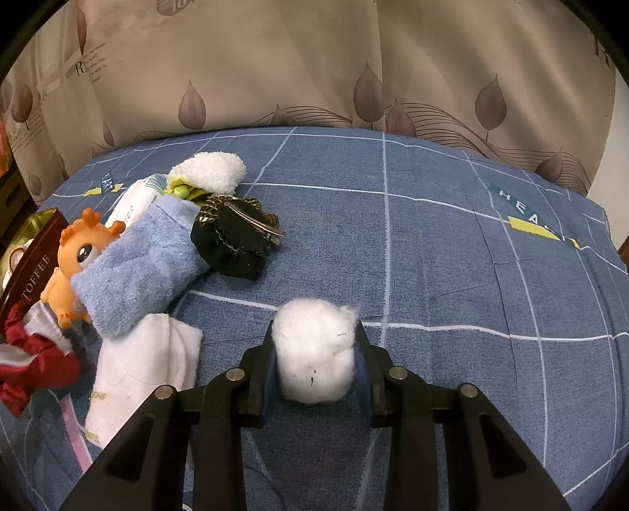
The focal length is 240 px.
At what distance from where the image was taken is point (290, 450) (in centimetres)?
8.6

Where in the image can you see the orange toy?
[79,256]

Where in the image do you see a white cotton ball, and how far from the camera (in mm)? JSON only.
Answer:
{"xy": [315, 354], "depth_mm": 90}

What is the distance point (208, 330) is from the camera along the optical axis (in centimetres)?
12.6

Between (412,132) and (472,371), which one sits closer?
(472,371)

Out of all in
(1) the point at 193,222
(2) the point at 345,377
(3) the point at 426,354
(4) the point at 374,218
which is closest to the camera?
(2) the point at 345,377

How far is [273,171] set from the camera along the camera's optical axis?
0.232m

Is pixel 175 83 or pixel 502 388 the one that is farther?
pixel 175 83

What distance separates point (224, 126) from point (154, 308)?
1.067 ft

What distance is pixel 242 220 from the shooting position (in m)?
0.147

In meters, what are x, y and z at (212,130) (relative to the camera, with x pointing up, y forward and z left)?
(0.224, 0.328, 0.164)

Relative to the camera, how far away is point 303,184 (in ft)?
0.703

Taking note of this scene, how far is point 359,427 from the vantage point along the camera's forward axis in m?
0.092

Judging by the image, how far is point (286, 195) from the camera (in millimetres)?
203

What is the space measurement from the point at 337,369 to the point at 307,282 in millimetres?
66

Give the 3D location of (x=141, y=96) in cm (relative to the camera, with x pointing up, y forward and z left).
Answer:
(29.9, 26.3, 30.2)

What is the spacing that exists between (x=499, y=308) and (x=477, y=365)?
0.048 meters

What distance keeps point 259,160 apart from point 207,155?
0.279ft

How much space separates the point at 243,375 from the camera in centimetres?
7.7
